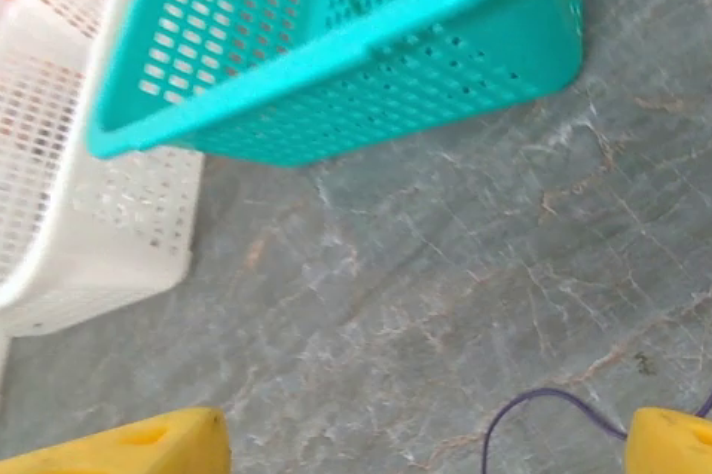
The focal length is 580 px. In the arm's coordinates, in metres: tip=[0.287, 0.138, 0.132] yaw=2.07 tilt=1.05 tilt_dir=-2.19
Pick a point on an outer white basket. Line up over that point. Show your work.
Outer white basket: at (60, 237)
Going straight down, the gripper lands at: (665, 461)
Offset right in the picture ~ -0.247 m
Offset up in the picture ~ 0.106 m
Picture right, in the arm's axes = (cos(yaw), sin(yaw)) = (cos(2.07), sin(2.07)) = (-0.479, 0.878)
Picture up, in the arm's axes = (-sin(yaw), cos(yaw)) = (-0.878, -0.479)
Move = offset right * picture right + offset up * picture up = -0.247 * (-0.479, 0.878) + 0.106 * (-0.878, -0.479) = (0.025, -0.268) m
Goal = tip + move = (0.287, 0.138) + (0.025, -0.268) = (0.312, -0.130) m
Distance to move = sqrt(0.025**2 + (-0.268)**2) = 0.269 m
Lined up before the move (within 0.02 m)? 0.269 >= 0.02, so no
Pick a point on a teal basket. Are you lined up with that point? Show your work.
Teal basket: at (324, 9)
Going straight down, the gripper lands at: (665, 461)
Offset right in the picture ~ -0.175 m
Offset up in the picture ~ 0.288 m
Picture right, in the arm's axes = (cos(yaw), sin(yaw)) = (cos(2.07), sin(2.07)) = (-0.479, 0.878)
Picture up, in the arm's axes = (-sin(yaw), cos(yaw)) = (-0.878, -0.479)
Move = offset right * picture right + offset up * picture up = -0.175 * (-0.479, 0.878) + 0.288 * (-0.878, -0.479) = (-0.169, -0.292) m
Goal = tip + move = (0.287, 0.138) + (-0.169, -0.292) = (0.118, -0.154) m
Distance to move = sqrt((-0.169)**2 + (-0.292)**2) = 0.337 m
Lined up (within 0.02 m)? 0.337 >= 0.02, so no
